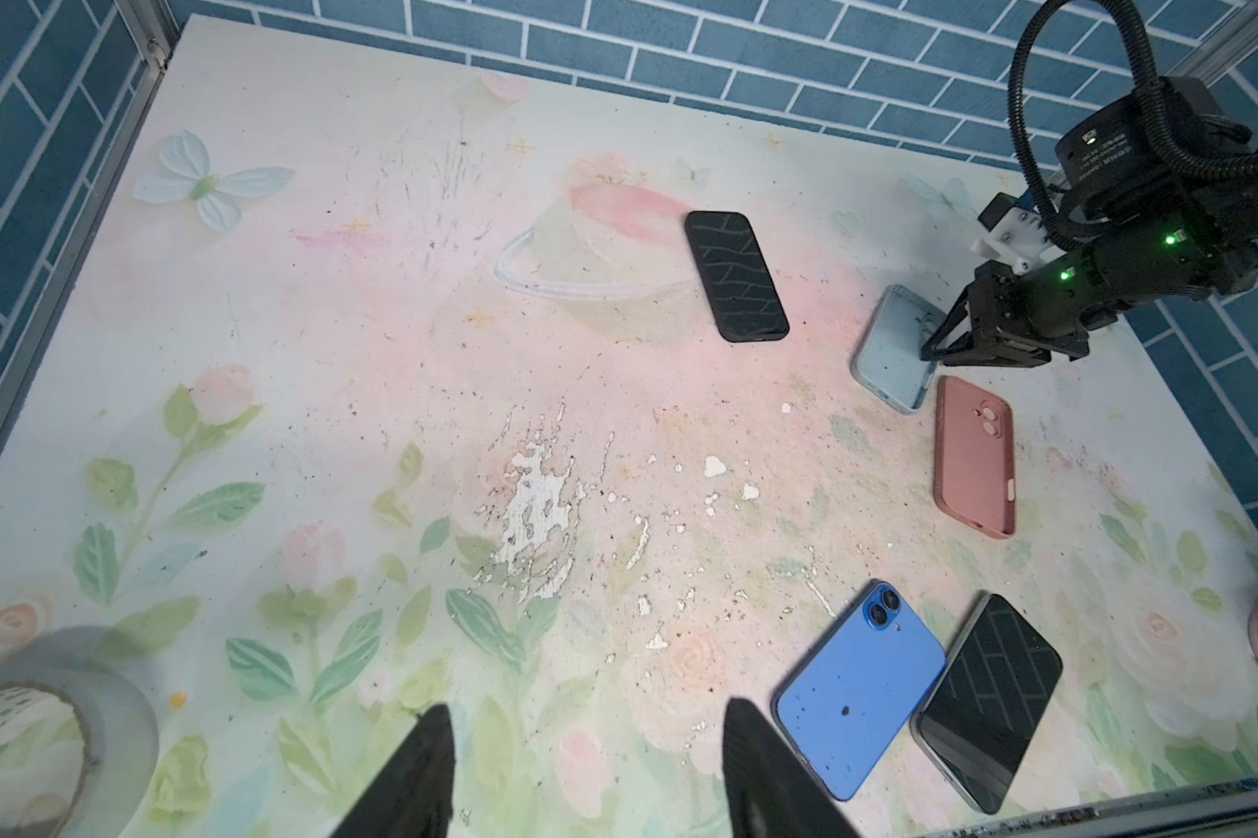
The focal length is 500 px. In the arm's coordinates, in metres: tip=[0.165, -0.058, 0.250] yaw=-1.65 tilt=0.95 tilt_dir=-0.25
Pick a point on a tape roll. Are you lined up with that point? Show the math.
Tape roll: at (26, 750)
Where the gripper would land if it went straight down: (489, 709)
Error right in the picture ≈ -0.237 m
Error up in the picture ≈ -0.015 m
Picture right, in the arm's axes = (cos(yaw), sin(yaw)) = (cos(-1.65), sin(-1.65)) = (-0.079, -0.997)
Picture up, in the arm's axes = (-sin(yaw), cos(yaw)) = (0.997, -0.079)
Move = error right · picture right + error up · picture up = -0.237 · (-0.079, -0.997) + (-0.015) · (0.997, -0.079) = (0.004, 0.237) m
New position = tip + move = (0.165, -0.058) + (0.004, 0.237) = (0.169, 0.179) m
Distance to move = √(0.004² + 0.237²) = 0.237 m
Lined up (within 0.02 m)? 0.237 ≥ 0.02, so no
